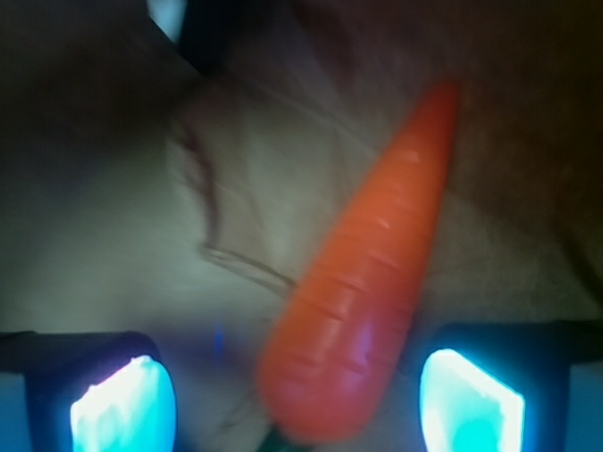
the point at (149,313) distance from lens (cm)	9.8
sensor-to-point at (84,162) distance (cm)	9.9
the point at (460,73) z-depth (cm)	9.2
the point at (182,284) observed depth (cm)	10.0
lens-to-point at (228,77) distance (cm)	10.4
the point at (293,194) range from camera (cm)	10.2
